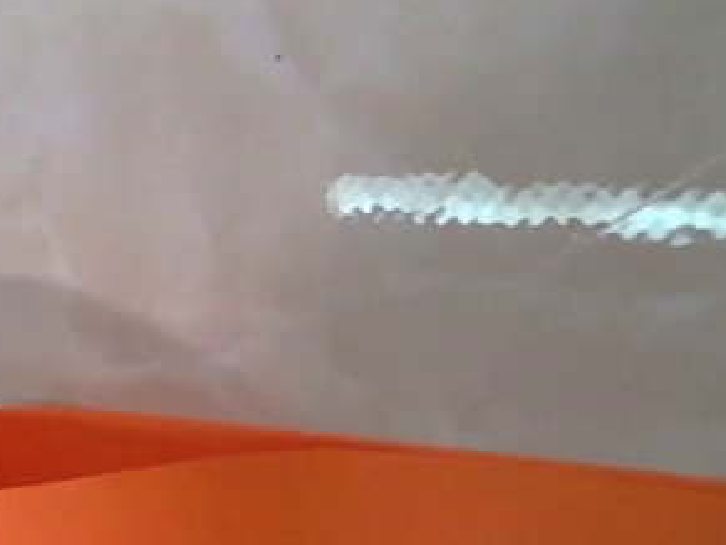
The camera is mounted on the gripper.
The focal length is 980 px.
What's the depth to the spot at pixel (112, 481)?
3.5 in.

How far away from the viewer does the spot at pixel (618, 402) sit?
2.7 in.

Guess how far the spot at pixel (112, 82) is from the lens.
3.5 in.

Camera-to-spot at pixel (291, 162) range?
3.1 in.

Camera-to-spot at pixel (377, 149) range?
3.0 in.

